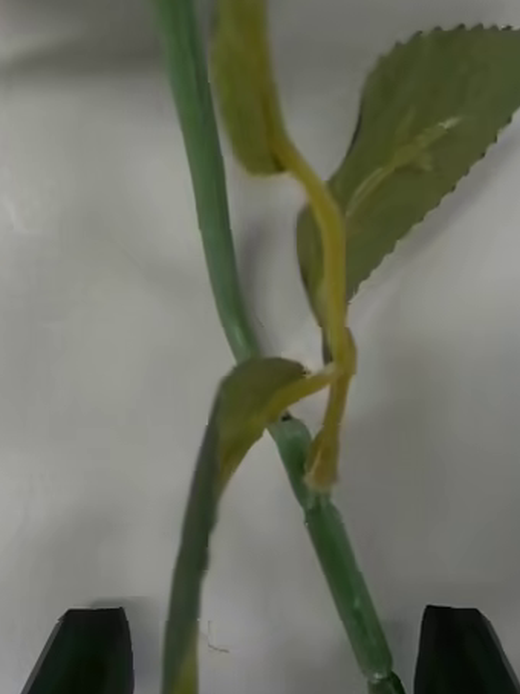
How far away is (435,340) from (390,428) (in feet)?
0.058

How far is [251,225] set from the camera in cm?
10.3

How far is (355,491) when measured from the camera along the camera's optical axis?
10.8cm

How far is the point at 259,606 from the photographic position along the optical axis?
0.109 meters

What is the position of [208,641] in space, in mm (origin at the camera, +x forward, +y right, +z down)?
(108, -9, 52)

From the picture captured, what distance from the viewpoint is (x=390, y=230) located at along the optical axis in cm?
10.3

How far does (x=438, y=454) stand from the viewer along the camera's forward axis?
109 mm

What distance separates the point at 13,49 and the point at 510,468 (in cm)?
11.3

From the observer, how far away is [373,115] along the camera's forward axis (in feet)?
0.330

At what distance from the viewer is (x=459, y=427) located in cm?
10.9

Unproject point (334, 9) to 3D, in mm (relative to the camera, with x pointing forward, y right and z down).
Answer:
(100, 13, -58)

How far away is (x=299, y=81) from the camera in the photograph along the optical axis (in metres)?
0.100

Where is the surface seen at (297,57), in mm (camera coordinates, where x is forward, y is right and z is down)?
(100, 6, -49)

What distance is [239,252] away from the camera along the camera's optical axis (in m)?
0.105

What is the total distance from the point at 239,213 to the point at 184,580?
6.5 cm

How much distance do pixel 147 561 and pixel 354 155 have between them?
0.259 feet

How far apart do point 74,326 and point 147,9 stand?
0.054m
